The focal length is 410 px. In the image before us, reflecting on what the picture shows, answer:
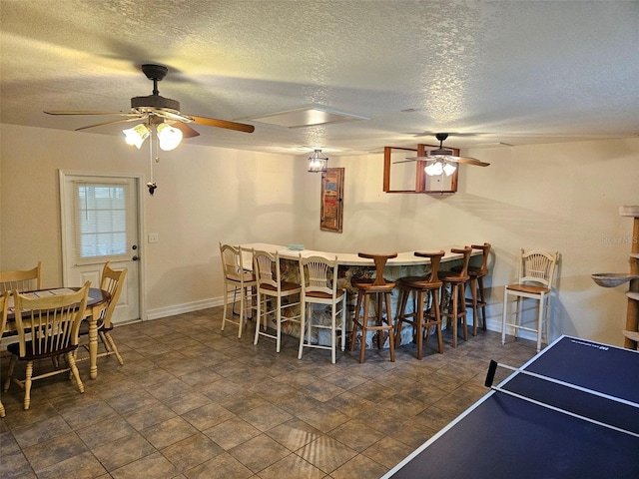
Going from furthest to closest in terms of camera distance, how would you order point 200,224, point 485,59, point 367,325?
point 200,224, point 367,325, point 485,59

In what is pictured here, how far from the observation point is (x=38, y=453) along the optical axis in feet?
8.63

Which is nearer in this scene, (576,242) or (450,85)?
(450,85)

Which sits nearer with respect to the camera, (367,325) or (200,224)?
(367,325)

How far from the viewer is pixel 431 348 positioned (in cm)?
462

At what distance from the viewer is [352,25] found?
1604 millimetres

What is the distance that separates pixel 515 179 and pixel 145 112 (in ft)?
14.4

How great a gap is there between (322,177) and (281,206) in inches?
34.7

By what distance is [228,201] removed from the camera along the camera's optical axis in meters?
6.21

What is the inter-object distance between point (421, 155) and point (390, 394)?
277 cm

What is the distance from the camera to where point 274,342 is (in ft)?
15.5

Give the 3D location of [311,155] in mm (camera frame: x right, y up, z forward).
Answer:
(-138, 1370, 6695)

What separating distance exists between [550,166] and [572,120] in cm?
162

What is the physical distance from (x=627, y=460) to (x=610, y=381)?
82 cm

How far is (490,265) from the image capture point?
210 inches

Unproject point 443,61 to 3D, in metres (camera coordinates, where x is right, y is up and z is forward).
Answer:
(0.60, 0.86, 1.99)

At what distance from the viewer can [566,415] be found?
1.71 metres

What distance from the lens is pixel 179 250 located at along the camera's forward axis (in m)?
5.73

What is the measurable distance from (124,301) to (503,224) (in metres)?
4.93

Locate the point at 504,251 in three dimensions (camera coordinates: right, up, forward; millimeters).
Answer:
(2338, -158, 5203)

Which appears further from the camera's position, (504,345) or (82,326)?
(504,345)

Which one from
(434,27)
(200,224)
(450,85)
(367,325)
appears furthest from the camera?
(200,224)

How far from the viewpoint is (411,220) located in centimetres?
605
